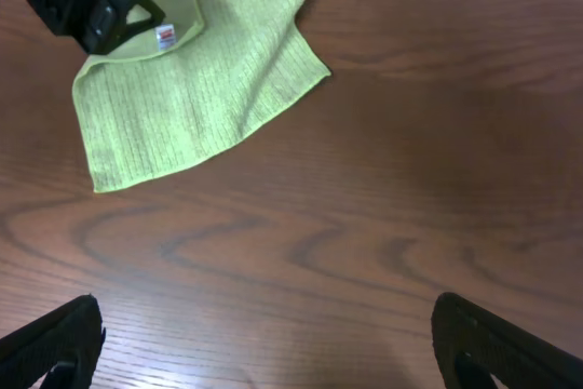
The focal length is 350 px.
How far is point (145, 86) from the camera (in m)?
0.406
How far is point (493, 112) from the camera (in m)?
0.380
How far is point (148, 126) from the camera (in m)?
0.397
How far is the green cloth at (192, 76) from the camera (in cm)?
40.6
